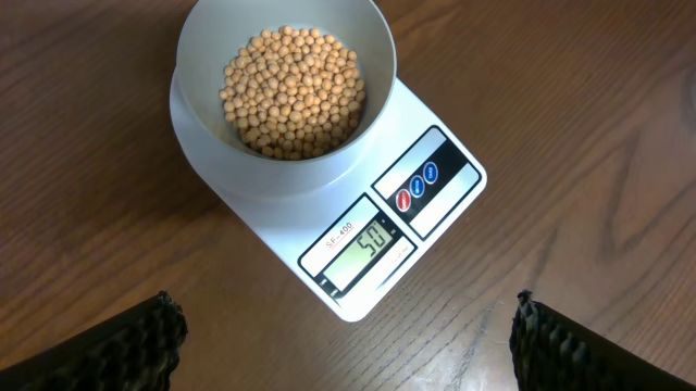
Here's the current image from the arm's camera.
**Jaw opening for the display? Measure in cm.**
I'd estimate 1.8 cm.

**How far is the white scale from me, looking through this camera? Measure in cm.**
Around 24.6 cm.

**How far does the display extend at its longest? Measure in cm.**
My estimate is 5.0 cm.

